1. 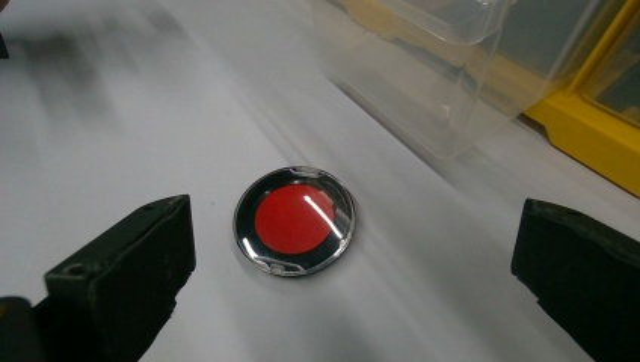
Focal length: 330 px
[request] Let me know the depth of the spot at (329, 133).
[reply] 211 millimetres
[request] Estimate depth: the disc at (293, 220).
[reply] 167 millimetres
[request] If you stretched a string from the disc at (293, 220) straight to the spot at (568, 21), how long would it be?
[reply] 150 millimetres
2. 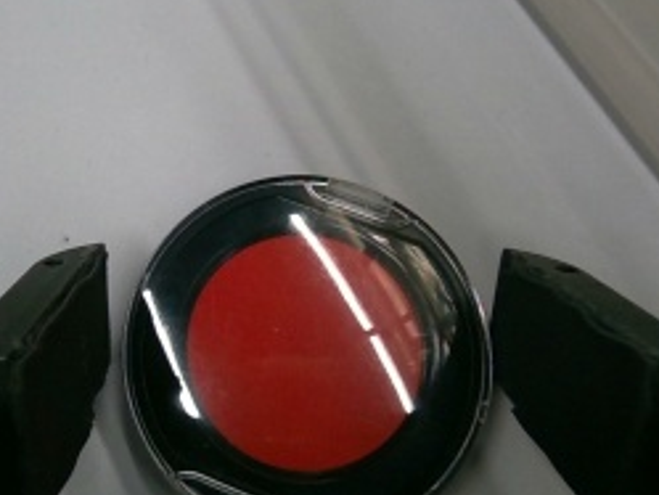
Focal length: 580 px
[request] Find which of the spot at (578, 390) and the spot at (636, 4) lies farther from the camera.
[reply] the spot at (636, 4)
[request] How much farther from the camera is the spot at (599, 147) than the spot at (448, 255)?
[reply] 22 millimetres
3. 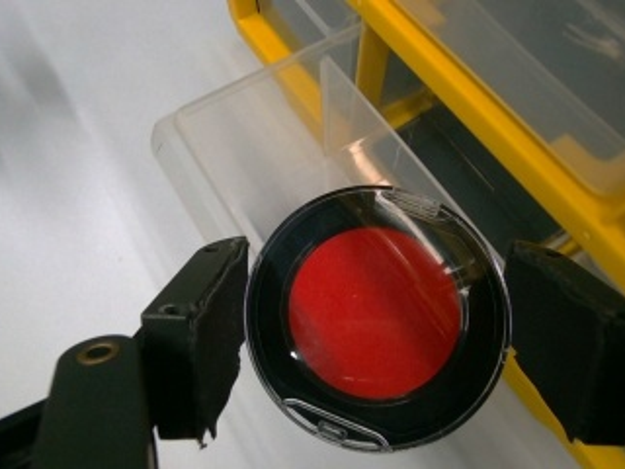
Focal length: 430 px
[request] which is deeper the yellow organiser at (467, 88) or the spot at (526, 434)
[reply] the spot at (526, 434)
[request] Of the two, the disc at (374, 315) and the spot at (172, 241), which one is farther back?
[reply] the spot at (172, 241)
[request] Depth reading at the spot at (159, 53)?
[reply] 316 millimetres
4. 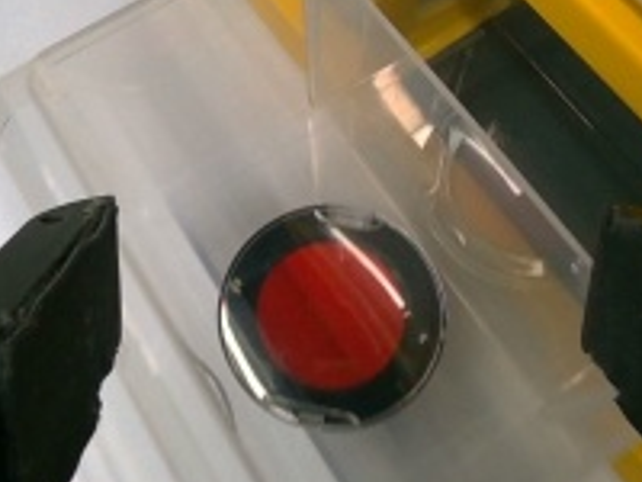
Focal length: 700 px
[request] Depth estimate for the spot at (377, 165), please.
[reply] 241 millimetres
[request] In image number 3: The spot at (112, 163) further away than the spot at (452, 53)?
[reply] yes
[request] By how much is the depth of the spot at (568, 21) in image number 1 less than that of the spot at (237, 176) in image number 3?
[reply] 135 millimetres
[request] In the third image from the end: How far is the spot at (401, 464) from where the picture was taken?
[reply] 95 millimetres
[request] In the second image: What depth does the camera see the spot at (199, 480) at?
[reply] 89 millimetres
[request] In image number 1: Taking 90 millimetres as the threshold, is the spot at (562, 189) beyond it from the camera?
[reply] yes
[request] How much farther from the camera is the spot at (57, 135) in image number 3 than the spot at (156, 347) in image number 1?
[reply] 144 millimetres
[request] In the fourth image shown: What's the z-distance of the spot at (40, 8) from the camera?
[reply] 264 millimetres
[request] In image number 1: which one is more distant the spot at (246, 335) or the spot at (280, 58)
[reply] the spot at (280, 58)
